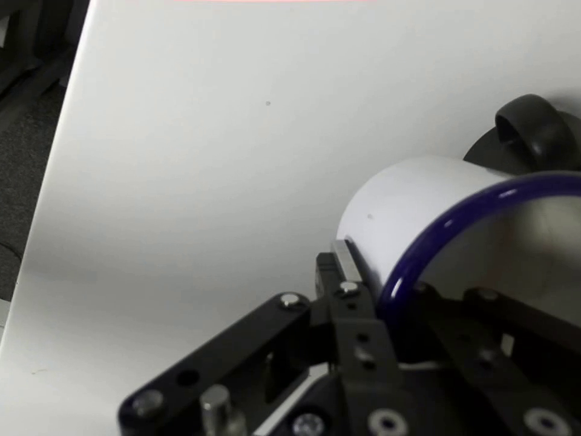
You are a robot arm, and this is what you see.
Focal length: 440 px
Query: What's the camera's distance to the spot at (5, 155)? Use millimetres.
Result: 1175
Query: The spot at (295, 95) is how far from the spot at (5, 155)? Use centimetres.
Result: 120.4
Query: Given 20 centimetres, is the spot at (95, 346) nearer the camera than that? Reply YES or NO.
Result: NO
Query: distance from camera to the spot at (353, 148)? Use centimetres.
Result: 28.4
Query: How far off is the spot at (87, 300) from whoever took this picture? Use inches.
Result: 14.5
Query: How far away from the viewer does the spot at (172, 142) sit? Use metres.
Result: 0.278
